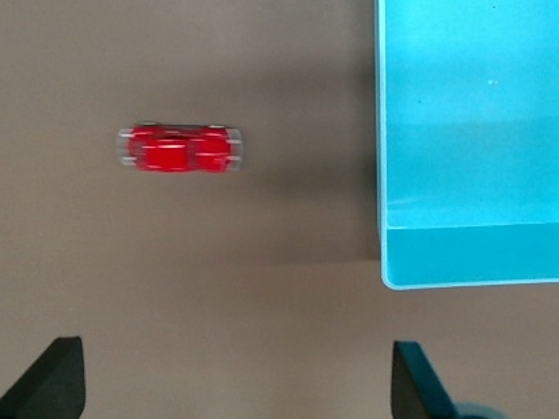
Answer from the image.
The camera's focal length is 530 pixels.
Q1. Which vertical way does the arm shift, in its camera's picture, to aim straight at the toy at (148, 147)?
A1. up

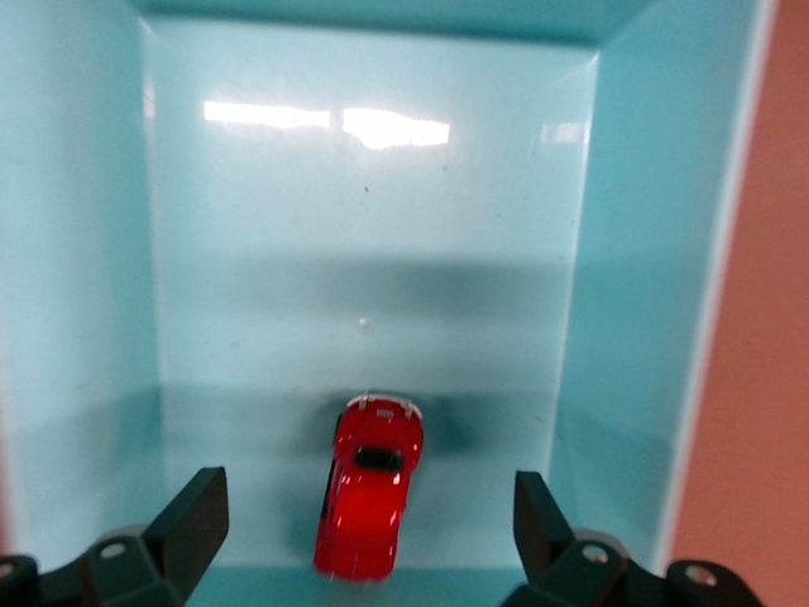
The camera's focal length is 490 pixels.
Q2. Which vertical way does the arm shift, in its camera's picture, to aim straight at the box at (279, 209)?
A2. up

